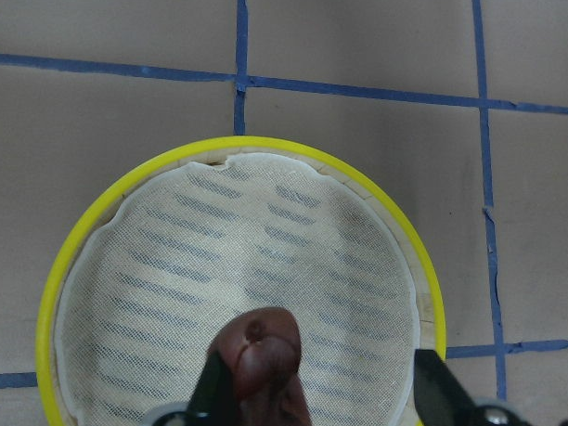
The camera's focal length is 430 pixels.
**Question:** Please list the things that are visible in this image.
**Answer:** The image shows a round container with a yellow rim, a white textured liner, a reddish-brown object, dark gripper parts and a tiled surface with blue lines.

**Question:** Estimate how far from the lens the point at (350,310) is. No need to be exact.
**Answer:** 278 mm

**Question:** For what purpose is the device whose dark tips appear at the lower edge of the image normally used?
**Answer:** Grasping and holding objects.

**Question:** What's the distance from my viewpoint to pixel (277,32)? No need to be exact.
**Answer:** 386 mm

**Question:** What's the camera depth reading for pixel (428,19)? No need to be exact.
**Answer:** 425 mm

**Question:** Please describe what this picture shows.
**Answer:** The picture shows a reddish-brown object near dark gripper tips, above a round, yellow-rimmed container lined with white textured material on a grey tiled surface with blue lines.

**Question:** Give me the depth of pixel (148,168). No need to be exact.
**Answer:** 242 mm

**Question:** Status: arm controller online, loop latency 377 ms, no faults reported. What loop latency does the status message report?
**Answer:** The reported loop latency is 377 ms.

